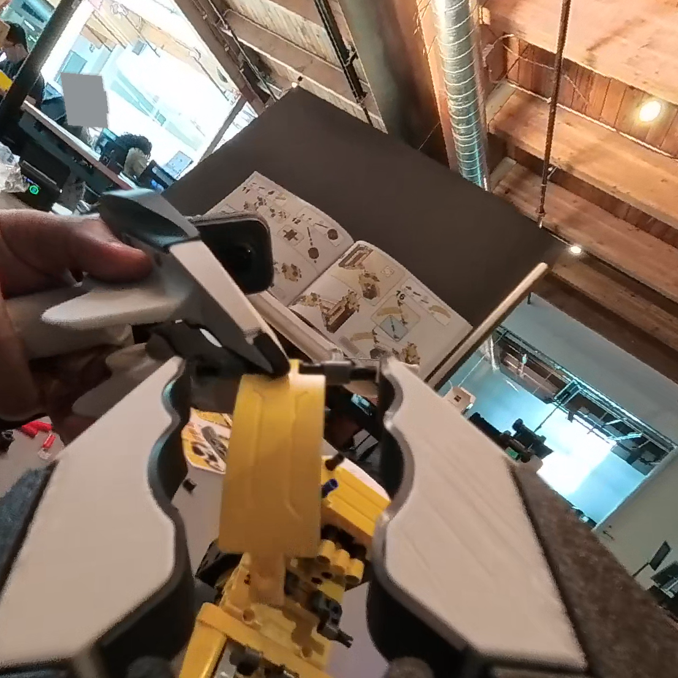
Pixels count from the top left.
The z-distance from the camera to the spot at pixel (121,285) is 0.174 m.
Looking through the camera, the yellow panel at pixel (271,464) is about 0.121 m away.
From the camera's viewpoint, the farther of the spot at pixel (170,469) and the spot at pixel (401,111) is the spot at pixel (401,111).
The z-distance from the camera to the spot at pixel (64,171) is 3.369 m.
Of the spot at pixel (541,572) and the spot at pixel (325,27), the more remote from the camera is the spot at pixel (325,27).
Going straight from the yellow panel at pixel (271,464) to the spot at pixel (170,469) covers 0.032 m.
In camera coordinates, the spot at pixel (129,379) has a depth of 0.175 m.
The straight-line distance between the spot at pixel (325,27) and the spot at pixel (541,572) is 5.865 m.
